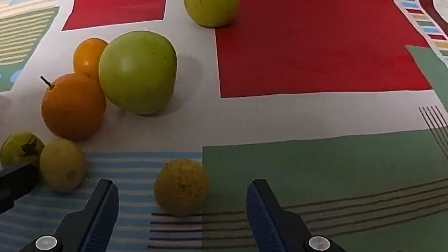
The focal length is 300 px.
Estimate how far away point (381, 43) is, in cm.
21.6
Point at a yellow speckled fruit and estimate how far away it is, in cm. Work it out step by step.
Pixel: (182, 186)
Endpoints: (155, 180), (207, 193)
Apparent size = √((207 - 155)² + (193 - 180)²) = 54 px
Actual size ≈ 2.4 cm
Depth = focal length · actual size / apparent size = 300 · 2.4 / 54 = 13.3 cm
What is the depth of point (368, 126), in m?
0.161
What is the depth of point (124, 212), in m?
0.142
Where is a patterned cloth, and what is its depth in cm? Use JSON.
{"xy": [312, 44], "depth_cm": 21.9}
